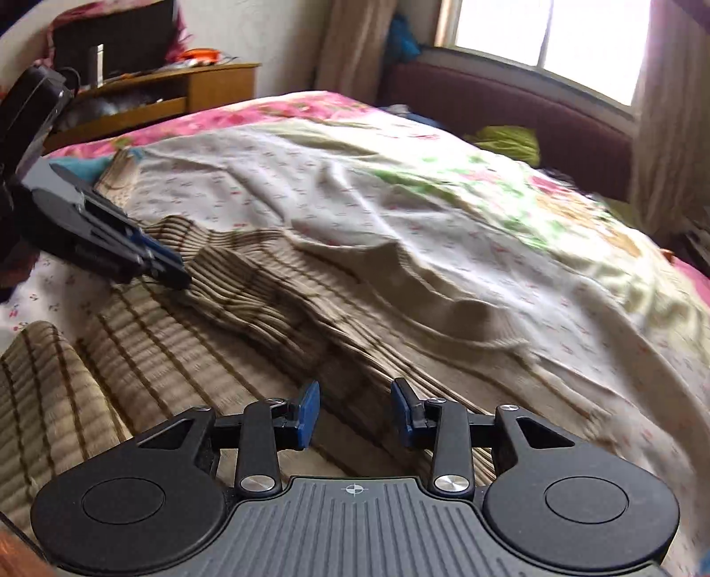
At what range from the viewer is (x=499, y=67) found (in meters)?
1.53

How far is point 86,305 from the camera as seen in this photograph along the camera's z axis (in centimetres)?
22.6

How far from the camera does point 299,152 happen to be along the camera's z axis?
0.50 m

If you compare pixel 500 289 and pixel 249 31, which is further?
pixel 249 31

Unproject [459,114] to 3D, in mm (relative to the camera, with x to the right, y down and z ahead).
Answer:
(631, -1167, 1698)

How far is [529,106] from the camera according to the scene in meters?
1.45

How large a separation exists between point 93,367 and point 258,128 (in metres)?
0.57

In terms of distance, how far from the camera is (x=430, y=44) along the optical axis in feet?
5.54

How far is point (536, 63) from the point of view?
145.2cm

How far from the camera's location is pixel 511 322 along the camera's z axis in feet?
0.85

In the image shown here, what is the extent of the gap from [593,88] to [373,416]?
7.642ft

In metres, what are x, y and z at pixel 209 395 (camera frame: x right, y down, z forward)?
(-0.089, 0.054, 0.183)

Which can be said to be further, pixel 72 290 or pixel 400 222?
pixel 400 222

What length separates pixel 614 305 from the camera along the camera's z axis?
0.31 m

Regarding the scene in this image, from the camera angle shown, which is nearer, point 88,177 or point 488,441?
point 488,441

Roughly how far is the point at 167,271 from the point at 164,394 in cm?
8.7

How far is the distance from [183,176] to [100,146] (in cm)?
39.8
